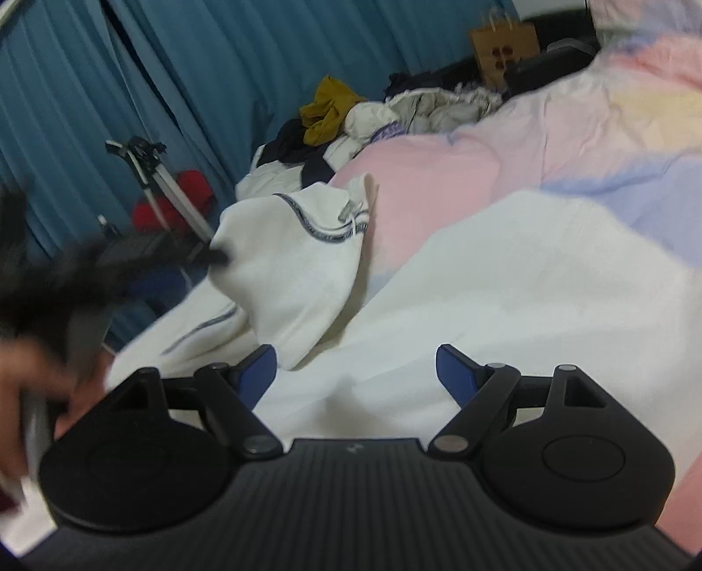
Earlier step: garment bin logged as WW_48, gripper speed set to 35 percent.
Query: Report the depth value at the pastel bedcover at column 614, row 132. I need it in centimetres.
Result: 28.3 cm
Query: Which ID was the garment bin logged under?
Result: The garment bin was logged as WW_48.
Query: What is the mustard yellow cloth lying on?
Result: a pile of other clothes
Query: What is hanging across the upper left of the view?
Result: a blue curtain
Query: How far away does point column 219, row 76 sit from the point where this was shot in centimetres?
Result: 116.2 cm
Query: Report the depth value at point column 349, row 47. I need it in centimetres.
Result: 123.5 cm
Query: How far is point column 346, row 12 from me, looking through this camera in centimetres?
Result: 114.6 cm
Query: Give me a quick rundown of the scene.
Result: The gripper is over a bed with a pastel patchwork-coloured cover, with white fabric with dark striped trim lying in front of it. A heap of clothes sits further back, and a brown paper bag stands near the top right. On the left there's a blurry dark device with a hand next to it.
